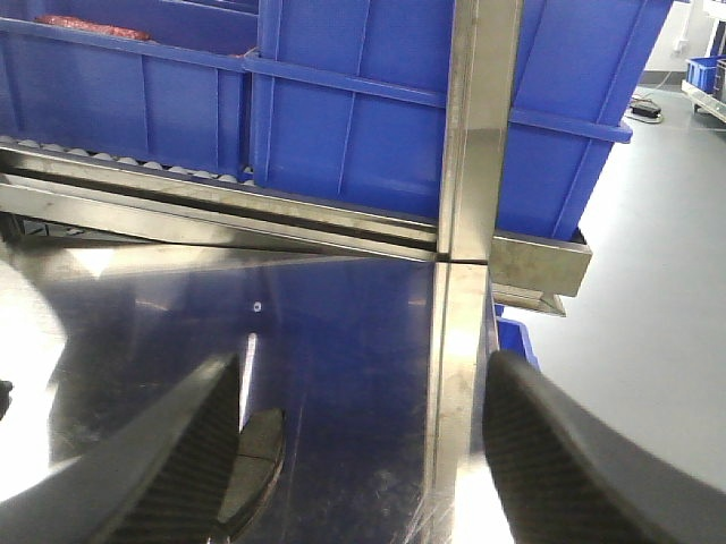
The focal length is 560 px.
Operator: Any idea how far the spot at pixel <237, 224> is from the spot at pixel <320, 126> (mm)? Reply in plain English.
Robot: The distance separating the spot at pixel <237, 224> and the spot at pixel <320, 126> is roughly 166 mm.
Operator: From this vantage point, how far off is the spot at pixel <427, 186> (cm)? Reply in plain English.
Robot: From the lens, the spot at pixel <427, 186> is about 74.9 cm away.
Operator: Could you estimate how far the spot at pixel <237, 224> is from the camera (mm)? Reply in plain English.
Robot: From the lens, the spot at pixel <237, 224> is about 707 mm away.
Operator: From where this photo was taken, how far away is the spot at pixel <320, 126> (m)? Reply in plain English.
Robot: The z-distance from the camera to the spot at pixel <320, 126> is 0.725 m.
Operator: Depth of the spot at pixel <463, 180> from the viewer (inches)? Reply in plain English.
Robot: Measured from the camera, the spot at pixel <463, 180> is 24.9 in away.
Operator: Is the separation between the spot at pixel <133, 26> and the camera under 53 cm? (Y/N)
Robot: N.
